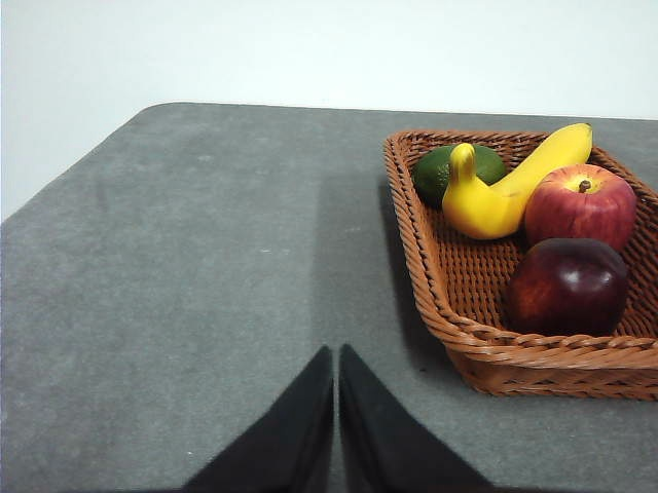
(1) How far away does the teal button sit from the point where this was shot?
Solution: I can't tell, because I don't see any teal button.
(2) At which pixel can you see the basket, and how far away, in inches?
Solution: column 432, row 298, 9.2 in
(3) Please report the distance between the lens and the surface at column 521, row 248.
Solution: Around 14.6 in.
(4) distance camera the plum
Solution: The camera is 9.9 in from the plum.
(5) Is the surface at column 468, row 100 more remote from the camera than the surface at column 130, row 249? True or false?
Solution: True.
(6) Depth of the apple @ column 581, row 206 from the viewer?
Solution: It's 12.1 in away.
